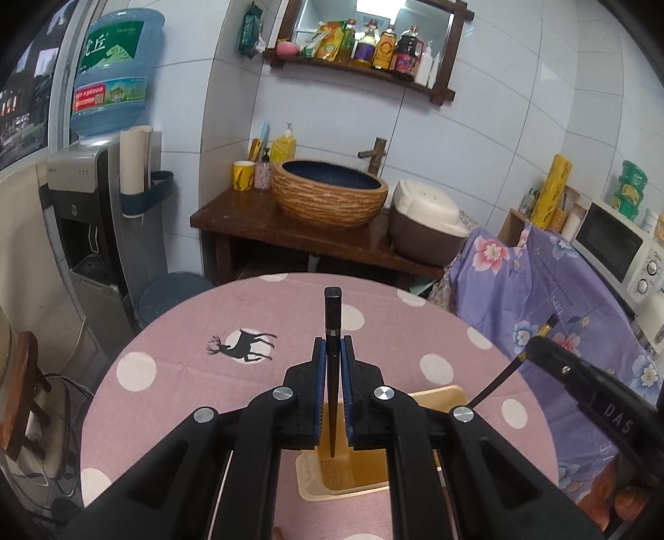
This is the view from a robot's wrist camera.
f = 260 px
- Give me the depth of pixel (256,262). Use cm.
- about 95.9 centimeters
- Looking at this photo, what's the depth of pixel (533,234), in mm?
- about 860 millimeters
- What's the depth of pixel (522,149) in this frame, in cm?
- about 87.8 centimeters
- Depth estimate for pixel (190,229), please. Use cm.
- about 78.6 centimeters
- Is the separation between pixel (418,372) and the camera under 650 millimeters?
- yes
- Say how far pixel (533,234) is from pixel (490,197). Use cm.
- about 28.9 centimeters
